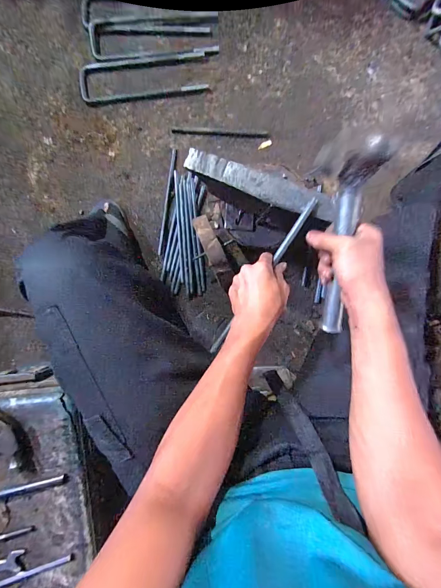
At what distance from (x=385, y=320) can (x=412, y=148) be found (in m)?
0.788

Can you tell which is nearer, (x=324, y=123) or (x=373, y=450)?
(x=373, y=450)

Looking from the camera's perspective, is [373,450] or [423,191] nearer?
[373,450]

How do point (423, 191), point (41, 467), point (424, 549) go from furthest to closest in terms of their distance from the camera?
point (423, 191), point (41, 467), point (424, 549)

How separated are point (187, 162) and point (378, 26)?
0.873 metres

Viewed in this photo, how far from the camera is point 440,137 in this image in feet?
2.819

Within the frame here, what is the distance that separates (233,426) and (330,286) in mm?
217

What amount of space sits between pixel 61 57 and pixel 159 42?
28.4cm

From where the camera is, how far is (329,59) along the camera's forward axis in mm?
880

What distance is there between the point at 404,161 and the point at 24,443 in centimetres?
109.0

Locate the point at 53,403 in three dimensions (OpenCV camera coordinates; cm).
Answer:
(-26.0, 17.1, 46.6)

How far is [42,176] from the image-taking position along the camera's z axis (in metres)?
0.858

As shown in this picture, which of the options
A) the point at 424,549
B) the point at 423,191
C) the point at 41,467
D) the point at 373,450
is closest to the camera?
the point at 424,549

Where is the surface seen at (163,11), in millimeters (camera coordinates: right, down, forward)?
(-164, -808, 854)

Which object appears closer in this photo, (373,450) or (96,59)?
(373,450)

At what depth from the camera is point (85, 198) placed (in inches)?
33.40

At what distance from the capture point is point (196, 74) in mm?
867

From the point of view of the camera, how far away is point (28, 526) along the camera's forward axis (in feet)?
1.569

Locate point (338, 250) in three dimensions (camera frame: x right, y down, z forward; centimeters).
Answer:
(13.7, -5.0, 34.8)

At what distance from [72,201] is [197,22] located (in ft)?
2.070

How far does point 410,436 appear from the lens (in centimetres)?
28.6

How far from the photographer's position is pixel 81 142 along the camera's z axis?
33.85 inches

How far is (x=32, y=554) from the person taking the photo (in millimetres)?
479
